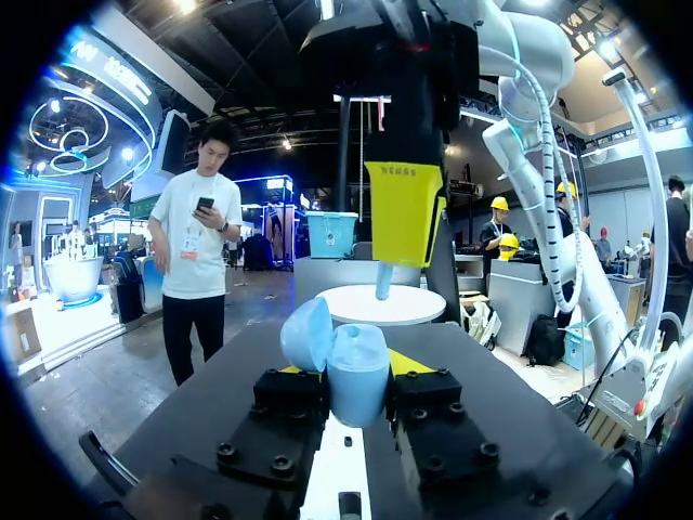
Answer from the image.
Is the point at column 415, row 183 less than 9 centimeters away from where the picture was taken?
Yep
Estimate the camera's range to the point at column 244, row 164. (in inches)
Around 221 inches.
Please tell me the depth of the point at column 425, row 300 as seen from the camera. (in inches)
It's 43 inches away.
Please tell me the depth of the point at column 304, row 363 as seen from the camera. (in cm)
The depth is 8 centimeters.
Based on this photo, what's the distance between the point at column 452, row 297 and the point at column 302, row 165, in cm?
I'd say 576 centimeters.
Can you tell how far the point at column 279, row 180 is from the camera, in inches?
I'd say 228 inches.
